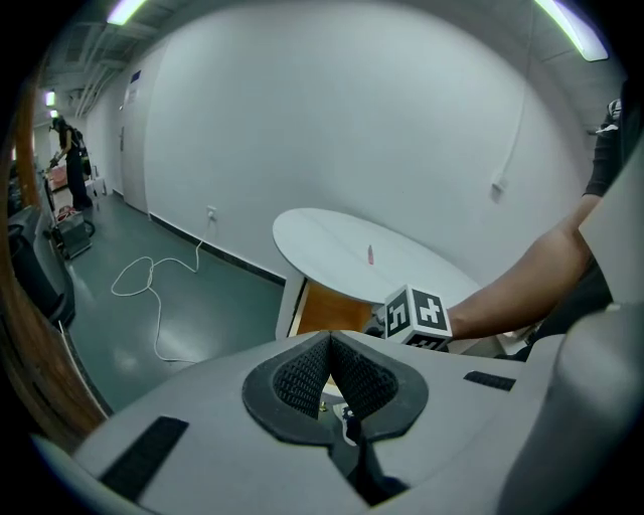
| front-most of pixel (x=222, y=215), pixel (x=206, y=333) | pixel (x=206, y=333) |
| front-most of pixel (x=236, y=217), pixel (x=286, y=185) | pixel (x=286, y=185) |
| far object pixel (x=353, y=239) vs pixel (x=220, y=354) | pixel (x=220, y=354) |
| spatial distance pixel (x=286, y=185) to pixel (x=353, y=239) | 22.7 inches |
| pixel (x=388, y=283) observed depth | 15.4 inches |
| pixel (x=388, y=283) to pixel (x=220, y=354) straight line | 37.8 inches |
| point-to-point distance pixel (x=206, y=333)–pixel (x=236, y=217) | 32.1 inches |
